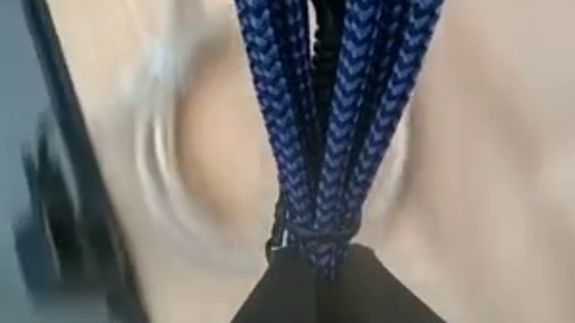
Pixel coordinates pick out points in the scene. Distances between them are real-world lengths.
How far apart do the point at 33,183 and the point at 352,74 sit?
0.284 meters

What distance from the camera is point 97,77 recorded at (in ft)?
1.232

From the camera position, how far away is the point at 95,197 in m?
0.354

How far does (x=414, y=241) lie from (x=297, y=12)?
19.4cm

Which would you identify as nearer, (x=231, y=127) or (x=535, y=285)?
(x=535, y=285)

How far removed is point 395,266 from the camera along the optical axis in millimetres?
272

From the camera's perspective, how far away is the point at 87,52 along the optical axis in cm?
38.4

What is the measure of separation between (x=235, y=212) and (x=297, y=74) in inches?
8.87

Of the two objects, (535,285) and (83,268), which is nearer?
(535,285)

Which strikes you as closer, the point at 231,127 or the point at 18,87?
the point at 231,127

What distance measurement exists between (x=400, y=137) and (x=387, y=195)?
26 millimetres

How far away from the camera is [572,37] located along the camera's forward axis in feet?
0.836

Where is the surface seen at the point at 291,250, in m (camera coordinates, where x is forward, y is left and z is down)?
(0.101, 0.000, 0.014)

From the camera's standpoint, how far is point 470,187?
263 millimetres

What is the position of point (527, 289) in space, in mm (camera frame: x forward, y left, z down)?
(246, -93, 50)

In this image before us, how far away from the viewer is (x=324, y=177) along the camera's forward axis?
0.316 ft

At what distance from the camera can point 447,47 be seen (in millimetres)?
278
